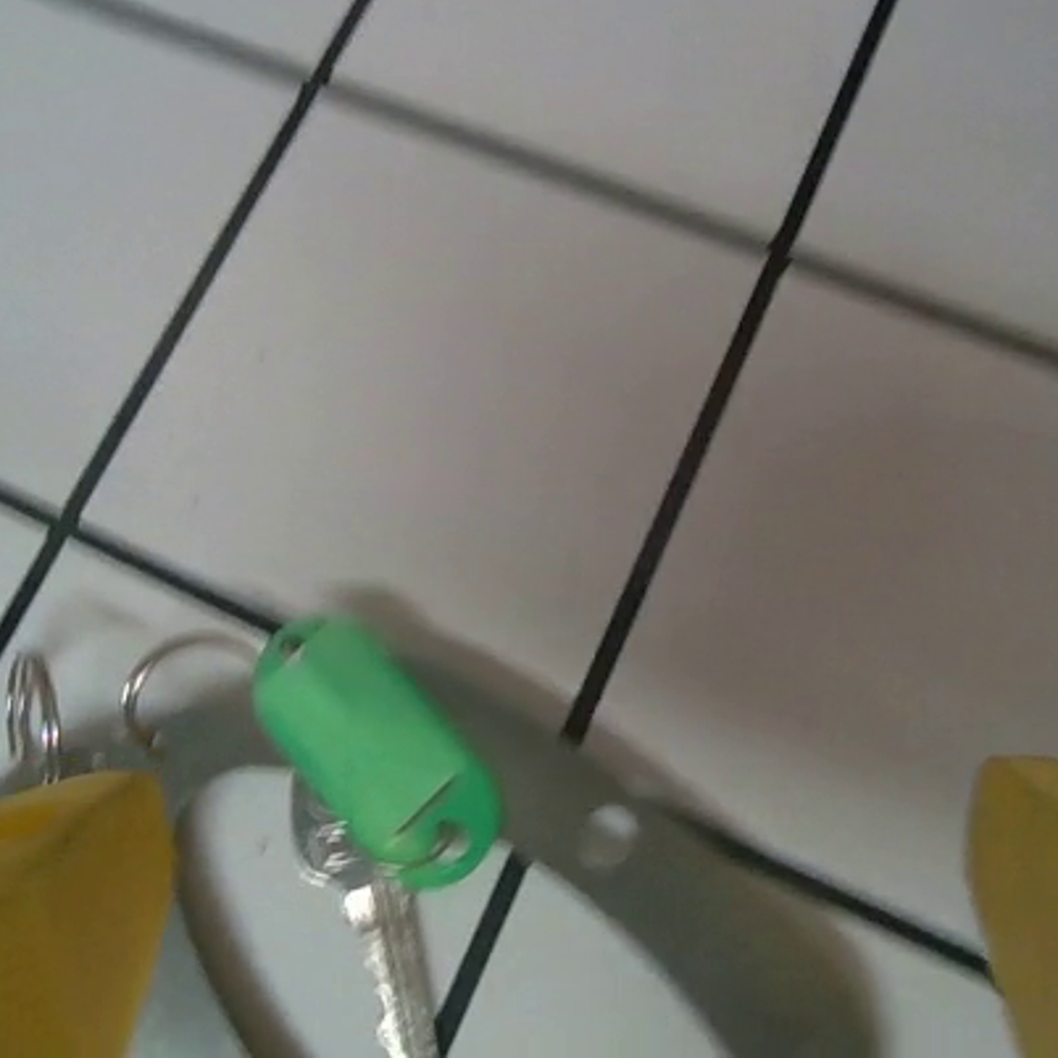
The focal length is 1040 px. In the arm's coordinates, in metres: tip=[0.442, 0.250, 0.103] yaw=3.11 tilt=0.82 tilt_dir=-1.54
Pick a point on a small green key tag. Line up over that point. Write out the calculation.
Small green key tag: at (364, 735)
Where the gripper would land: (595, 823)
Offset right in the picture ≈ -0.036 m
Offset up in the picture ≈ 0.014 m
Picture right, in the arm's axes = (cos(yaw), sin(yaw)) = (cos(3.11), sin(3.11)) = (-1.000, 0.032)
Picture up, in the arm's axes = (-sin(yaw), cos(yaw)) = (-0.032, -1.000)
Move = offset right × picture right + offset up × picture up = -0.036 × (-1.000, 0.032) + 0.014 × (-0.032, -1.000) = (0.036, -0.015) m
Goal = tip + move = (0.442, 0.250) + (0.036, -0.015) = (0.478, 0.235) m
Distance to move = √(0.036² + (-0.015)²) = 0.039 m
Lined up before the move (within 0.02 m)? 0.039 ≥ 0.02, so no
